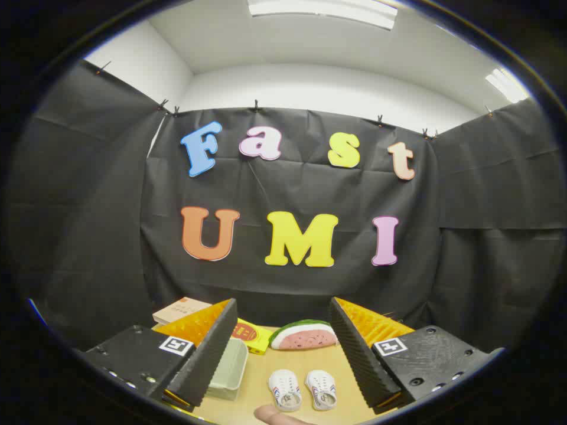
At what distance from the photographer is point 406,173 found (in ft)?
3.121

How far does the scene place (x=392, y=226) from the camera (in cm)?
89.4

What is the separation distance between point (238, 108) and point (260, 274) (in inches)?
44.26

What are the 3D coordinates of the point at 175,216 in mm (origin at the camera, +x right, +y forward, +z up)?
(-586, 916, -20)

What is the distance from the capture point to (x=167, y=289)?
0.828 m

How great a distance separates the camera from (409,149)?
987 mm

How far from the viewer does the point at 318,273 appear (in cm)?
86.7

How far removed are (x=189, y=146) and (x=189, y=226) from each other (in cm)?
54.6

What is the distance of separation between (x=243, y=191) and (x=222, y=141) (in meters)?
0.374

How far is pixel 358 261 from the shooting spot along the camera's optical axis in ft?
2.849

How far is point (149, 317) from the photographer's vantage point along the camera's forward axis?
727 millimetres

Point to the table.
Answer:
[261, 378]

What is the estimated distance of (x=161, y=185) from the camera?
0.906 meters

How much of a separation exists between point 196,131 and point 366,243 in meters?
1.220

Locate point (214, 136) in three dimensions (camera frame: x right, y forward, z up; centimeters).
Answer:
(-41.2, 99.5, 52.3)
